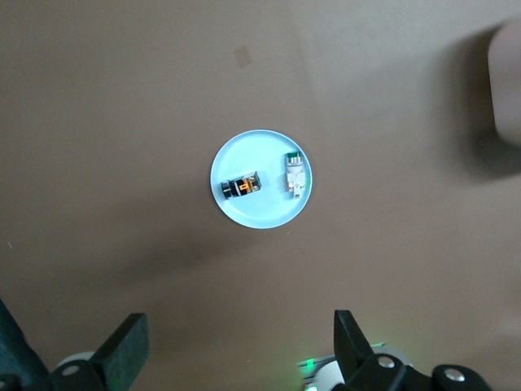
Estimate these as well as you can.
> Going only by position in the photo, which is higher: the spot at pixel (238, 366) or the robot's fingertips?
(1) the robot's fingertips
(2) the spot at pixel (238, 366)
1
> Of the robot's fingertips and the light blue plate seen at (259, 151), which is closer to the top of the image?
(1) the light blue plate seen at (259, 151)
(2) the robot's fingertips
1
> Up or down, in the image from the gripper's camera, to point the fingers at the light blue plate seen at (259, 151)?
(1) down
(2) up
2
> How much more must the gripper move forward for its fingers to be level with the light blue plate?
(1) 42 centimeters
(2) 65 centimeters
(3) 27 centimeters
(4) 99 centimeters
1
